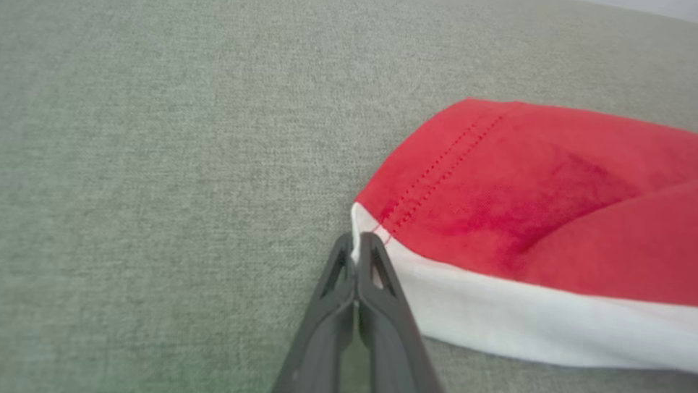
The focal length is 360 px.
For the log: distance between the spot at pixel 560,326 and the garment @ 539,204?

3.9 centimetres

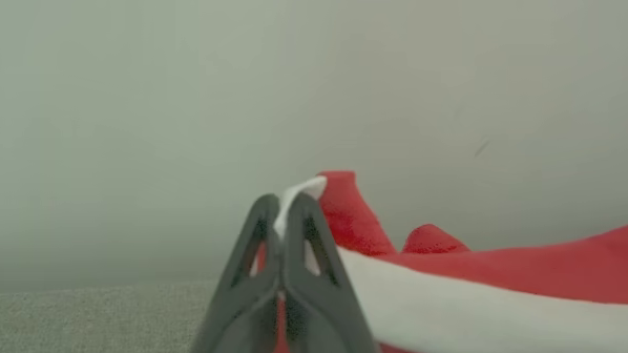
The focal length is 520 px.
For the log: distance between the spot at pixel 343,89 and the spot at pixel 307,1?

6.8 centimetres

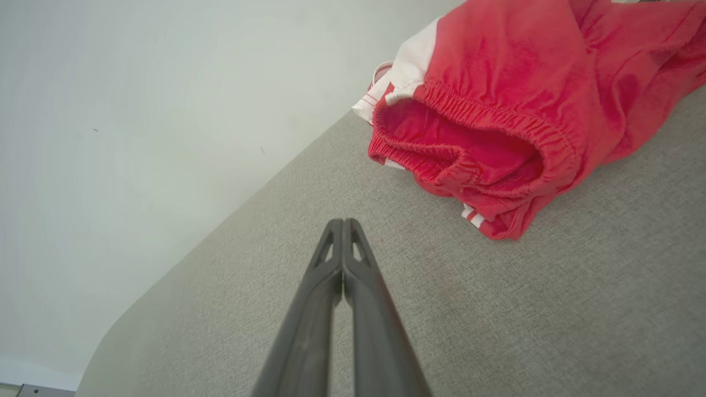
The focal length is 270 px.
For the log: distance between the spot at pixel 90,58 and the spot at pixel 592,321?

66.5 centimetres

